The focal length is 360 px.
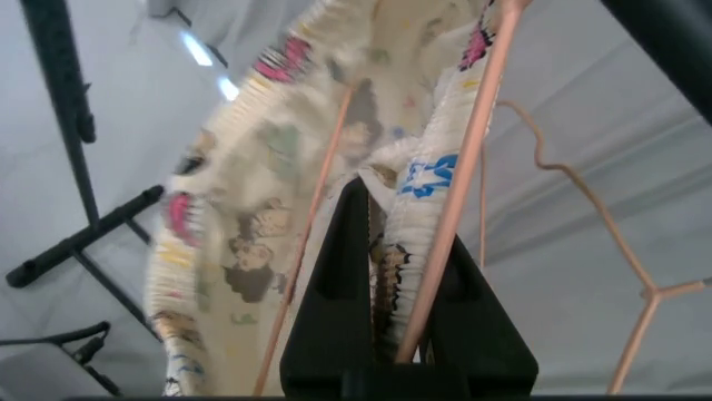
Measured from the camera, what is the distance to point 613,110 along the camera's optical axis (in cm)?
72.7

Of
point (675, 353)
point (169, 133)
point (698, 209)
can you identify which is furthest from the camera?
point (169, 133)

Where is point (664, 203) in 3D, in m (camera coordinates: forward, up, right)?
(0.705, -0.007, 0.622)

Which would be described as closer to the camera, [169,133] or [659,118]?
[659,118]

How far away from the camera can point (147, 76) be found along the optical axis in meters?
1.201

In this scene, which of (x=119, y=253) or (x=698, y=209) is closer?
(x=698, y=209)

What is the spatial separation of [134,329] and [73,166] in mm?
466

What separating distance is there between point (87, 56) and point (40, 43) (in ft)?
2.855

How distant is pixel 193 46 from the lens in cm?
132.6

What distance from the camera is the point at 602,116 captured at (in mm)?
744

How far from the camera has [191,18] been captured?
1322mm

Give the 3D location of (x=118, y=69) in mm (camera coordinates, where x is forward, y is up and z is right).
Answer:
(1167, 425, -767)

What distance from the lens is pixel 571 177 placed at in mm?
824

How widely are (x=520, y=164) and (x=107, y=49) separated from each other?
4.357 feet

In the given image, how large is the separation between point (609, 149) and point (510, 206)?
0.898ft

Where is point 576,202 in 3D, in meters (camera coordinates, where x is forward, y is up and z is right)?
(0.831, -0.006, 0.522)

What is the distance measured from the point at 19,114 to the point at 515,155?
134.8cm

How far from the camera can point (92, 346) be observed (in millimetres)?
803

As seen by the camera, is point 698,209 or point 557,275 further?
point 557,275

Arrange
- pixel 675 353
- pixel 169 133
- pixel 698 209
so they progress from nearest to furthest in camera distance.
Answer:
pixel 698 209, pixel 675 353, pixel 169 133

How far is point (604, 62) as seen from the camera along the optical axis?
27.58 inches

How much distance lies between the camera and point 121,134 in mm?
1091

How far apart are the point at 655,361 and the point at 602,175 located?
54.2cm
